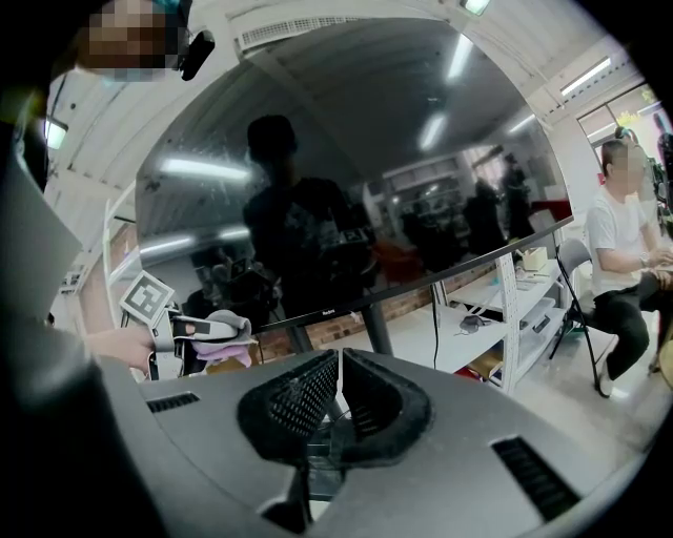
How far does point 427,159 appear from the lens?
0.608 feet

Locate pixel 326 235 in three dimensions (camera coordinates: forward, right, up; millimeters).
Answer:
(228, -21, 52)

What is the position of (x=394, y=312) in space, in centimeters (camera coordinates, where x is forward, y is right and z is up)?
(111.6, 39.5, -30.2)

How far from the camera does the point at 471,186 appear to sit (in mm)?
181

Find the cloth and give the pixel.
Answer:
[228,349]

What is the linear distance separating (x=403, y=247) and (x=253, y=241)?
239 mm

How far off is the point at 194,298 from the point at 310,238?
1.128 feet

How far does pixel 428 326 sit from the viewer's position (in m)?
0.806

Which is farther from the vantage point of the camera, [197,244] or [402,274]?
[197,244]

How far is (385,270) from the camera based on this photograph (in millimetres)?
224

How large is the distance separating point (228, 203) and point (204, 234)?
92 millimetres

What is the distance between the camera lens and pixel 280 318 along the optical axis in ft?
0.883

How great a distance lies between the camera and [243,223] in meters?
0.245

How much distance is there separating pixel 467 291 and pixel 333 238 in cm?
119.9

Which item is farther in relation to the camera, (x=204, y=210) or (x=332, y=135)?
(x=204, y=210)

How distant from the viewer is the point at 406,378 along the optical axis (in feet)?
0.214

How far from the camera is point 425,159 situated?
18.6cm

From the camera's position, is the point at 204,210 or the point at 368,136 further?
the point at 204,210
